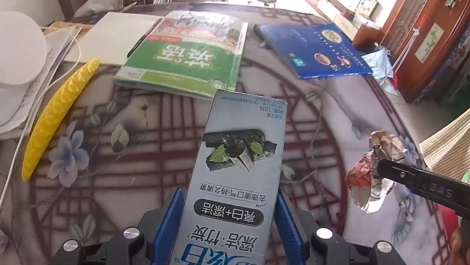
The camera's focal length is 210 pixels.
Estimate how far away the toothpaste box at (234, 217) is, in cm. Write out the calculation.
Real size ≈ 4.6 cm
Edge pixels: (183, 206), (271, 226)
Size in pixels = √((271 - 183)² + (226 - 206)²) = 90 px
Depth = focal length · real size / size in pixels = 210 · 4.6 / 90 = 10.7 cm
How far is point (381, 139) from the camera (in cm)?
19.9
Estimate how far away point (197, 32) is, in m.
0.368
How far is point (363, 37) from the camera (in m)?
1.916
